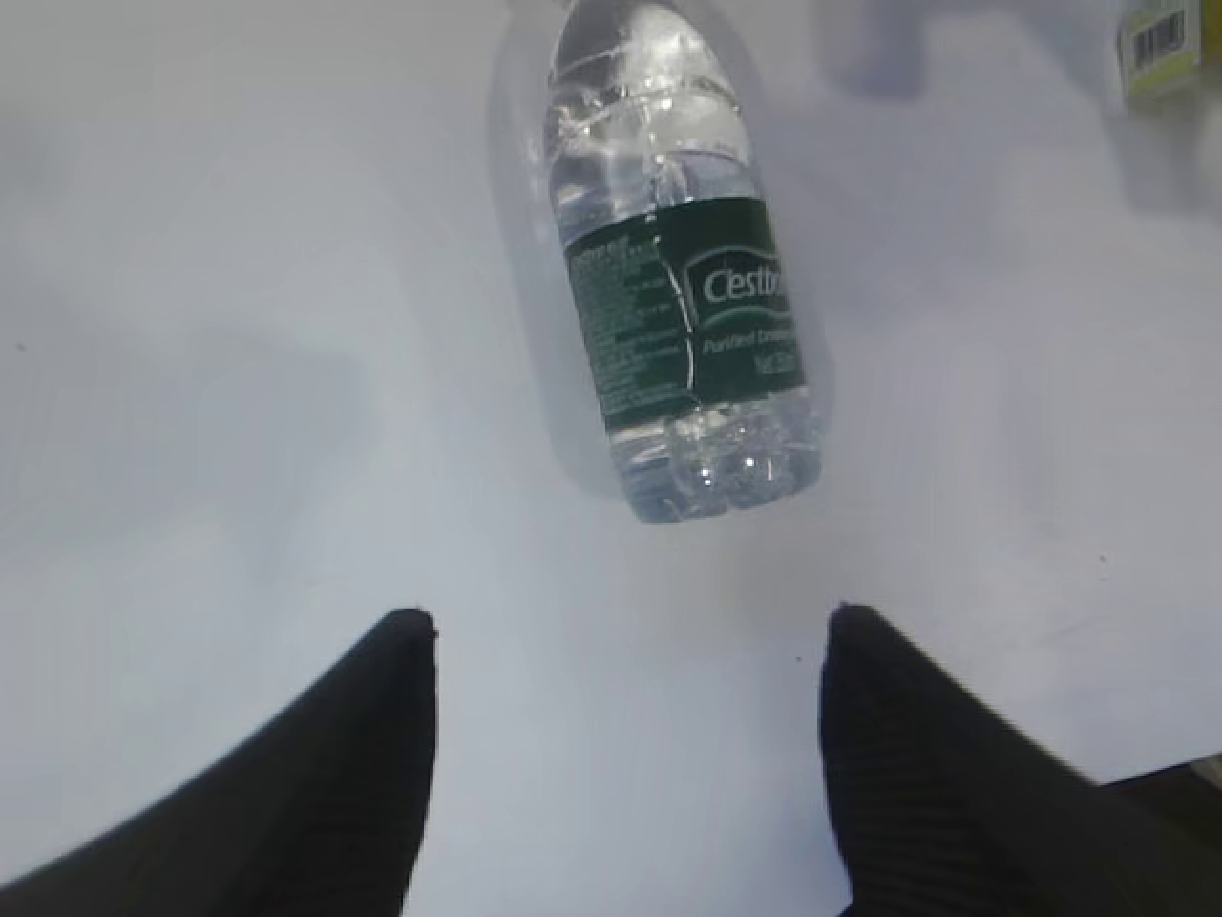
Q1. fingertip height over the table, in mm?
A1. 179

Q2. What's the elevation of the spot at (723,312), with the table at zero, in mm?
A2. 57

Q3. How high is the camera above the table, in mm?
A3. 299

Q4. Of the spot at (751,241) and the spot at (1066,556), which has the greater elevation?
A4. spot at (751,241)

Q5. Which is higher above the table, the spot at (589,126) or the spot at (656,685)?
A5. spot at (589,126)

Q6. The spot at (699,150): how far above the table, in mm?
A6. 53

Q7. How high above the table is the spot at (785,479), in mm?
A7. 51

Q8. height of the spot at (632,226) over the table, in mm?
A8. 54

